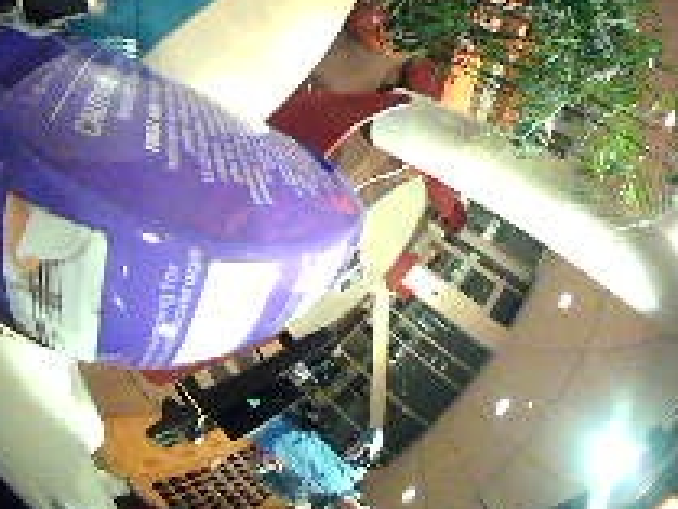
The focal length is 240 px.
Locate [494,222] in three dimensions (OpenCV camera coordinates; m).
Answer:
(3.465, -0.519, 4.915)

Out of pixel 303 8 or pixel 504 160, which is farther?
pixel 504 160

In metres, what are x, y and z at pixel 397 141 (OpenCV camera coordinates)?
(0.420, -0.768, 1.543)

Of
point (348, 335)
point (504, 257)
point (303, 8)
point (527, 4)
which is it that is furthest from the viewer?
point (348, 335)

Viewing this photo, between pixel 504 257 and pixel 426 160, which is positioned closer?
pixel 426 160

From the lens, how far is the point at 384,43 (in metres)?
0.923

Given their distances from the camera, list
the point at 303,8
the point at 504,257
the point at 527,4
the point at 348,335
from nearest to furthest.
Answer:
the point at 303,8 < the point at 527,4 < the point at 504,257 < the point at 348,335

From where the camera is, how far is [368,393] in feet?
18.328

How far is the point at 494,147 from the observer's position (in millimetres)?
1147

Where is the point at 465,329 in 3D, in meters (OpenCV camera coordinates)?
(2.343, 1.526, 4.434)

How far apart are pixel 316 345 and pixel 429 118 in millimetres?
1500

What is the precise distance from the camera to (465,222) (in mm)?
4868

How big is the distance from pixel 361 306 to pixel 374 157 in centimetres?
394.5

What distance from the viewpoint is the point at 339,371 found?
5712 millimetres

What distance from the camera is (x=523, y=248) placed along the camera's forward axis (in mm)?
4595

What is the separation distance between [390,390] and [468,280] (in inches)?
116.98

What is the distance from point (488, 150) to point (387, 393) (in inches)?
215.75

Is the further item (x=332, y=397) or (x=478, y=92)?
(x=332, y=397)

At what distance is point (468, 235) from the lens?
5.289 meters

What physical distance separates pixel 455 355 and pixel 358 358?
7.011ft

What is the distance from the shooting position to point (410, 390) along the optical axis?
518.6 cm

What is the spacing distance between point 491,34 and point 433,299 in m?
4.405

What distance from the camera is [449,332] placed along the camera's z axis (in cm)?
511.9
